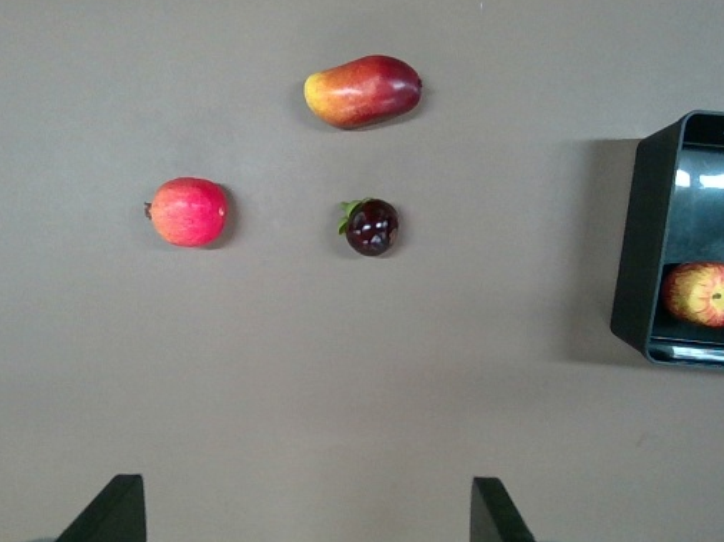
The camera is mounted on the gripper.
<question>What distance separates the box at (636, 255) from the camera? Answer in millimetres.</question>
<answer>600 mm</answer>
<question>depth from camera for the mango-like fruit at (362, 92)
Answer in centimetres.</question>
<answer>57.0 cm</answer>
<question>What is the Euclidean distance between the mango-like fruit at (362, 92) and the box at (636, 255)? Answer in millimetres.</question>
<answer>336 mm</answer>
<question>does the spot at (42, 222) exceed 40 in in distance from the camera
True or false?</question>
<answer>false</answer>
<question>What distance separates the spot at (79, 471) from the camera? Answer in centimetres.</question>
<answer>66.6 cm</answer>
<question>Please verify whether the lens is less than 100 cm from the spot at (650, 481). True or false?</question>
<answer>true</answer>
